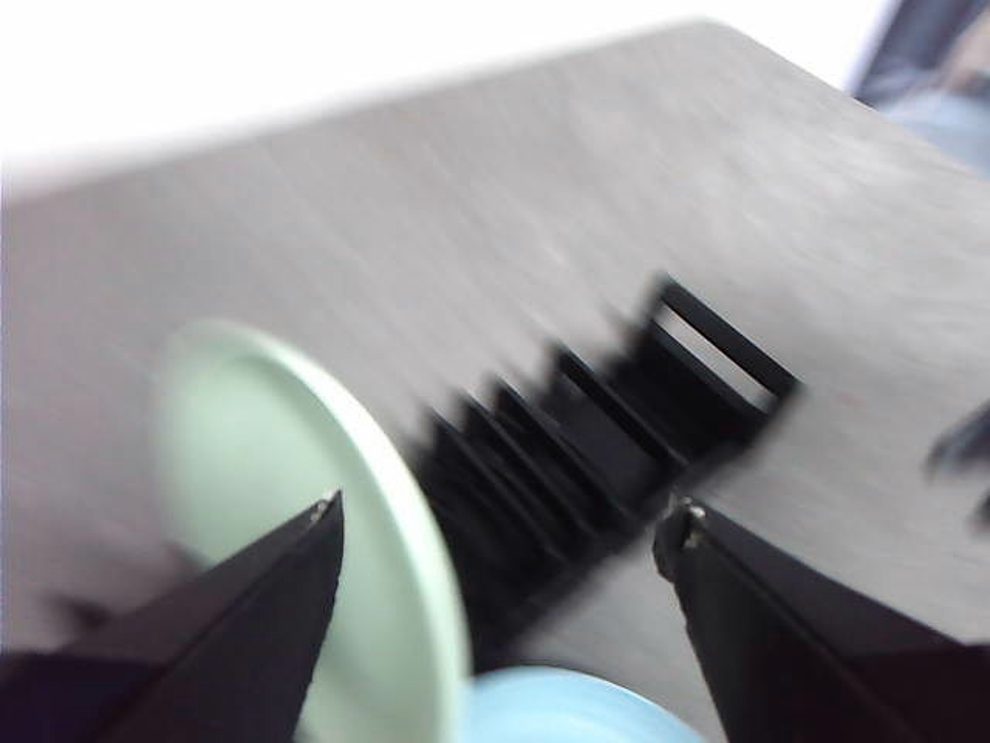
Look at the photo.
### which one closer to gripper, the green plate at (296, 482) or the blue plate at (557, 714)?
green plate

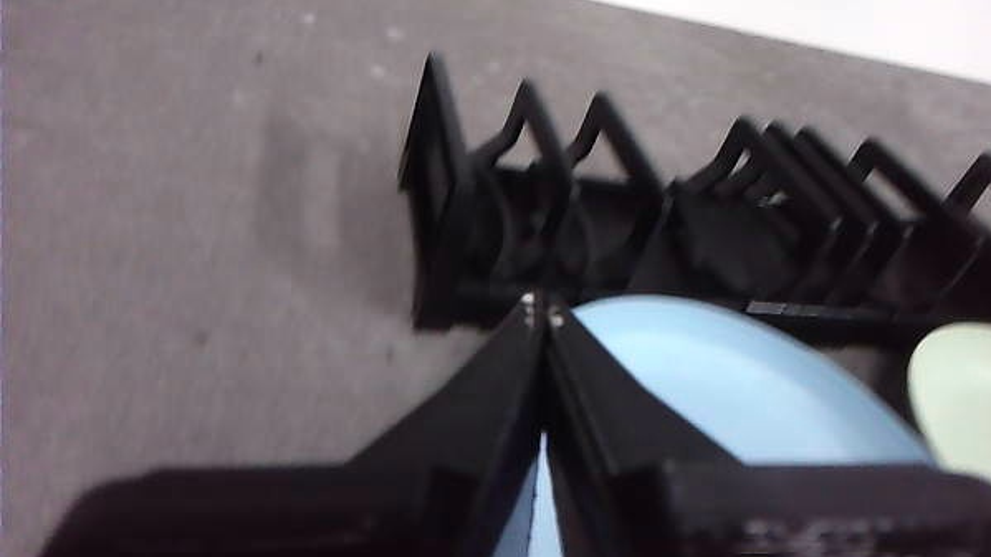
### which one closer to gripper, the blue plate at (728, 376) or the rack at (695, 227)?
blue plate

